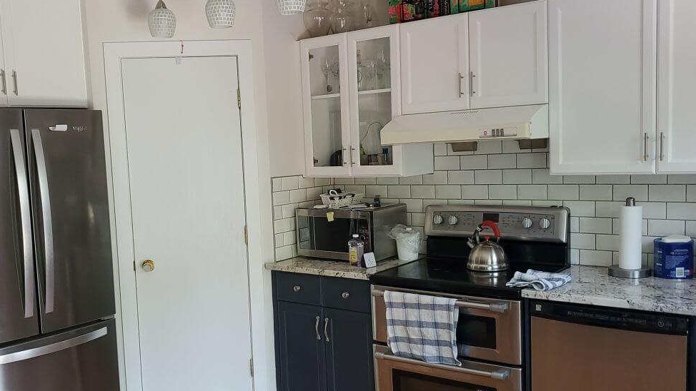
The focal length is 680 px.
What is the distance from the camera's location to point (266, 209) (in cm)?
381

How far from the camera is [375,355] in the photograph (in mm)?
3353

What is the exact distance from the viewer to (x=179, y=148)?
12.0ft

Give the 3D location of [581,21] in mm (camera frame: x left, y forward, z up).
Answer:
(-1014, 3006, 757)

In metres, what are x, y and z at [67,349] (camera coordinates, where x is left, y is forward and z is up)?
(1.40, 3.31, -0.77)

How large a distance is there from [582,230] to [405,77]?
1.16 metres

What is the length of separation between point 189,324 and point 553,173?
2093 mm

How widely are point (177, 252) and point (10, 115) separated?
112 cm

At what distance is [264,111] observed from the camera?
3781 millimetres

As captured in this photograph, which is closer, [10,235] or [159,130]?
[10,235]

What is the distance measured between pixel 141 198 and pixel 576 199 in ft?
7.42

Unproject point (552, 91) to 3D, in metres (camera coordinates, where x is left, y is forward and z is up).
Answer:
(-0.92, 3.09, 0.47)

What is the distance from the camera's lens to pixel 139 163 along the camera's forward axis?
3.62 metres

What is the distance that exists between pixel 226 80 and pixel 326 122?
596 mm

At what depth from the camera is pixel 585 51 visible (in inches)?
118

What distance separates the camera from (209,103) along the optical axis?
3679 mm

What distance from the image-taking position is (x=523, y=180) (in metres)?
3.54

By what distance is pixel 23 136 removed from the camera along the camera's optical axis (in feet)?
10.2

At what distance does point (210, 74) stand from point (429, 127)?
1249 millimetres

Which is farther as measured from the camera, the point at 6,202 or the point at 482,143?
the point at 482,143
